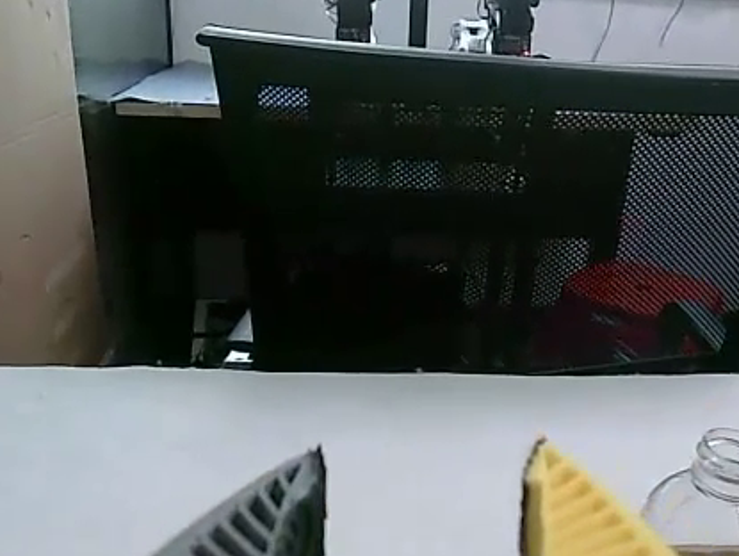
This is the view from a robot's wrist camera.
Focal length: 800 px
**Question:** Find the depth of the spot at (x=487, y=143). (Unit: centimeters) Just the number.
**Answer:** 53.8

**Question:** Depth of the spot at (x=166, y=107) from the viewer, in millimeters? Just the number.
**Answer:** 1519

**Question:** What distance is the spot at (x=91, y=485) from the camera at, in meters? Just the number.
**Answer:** 0.377

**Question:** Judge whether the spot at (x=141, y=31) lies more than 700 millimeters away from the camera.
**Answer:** yes

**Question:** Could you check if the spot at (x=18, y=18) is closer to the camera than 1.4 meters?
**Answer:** yes

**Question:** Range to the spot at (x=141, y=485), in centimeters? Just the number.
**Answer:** 37.8

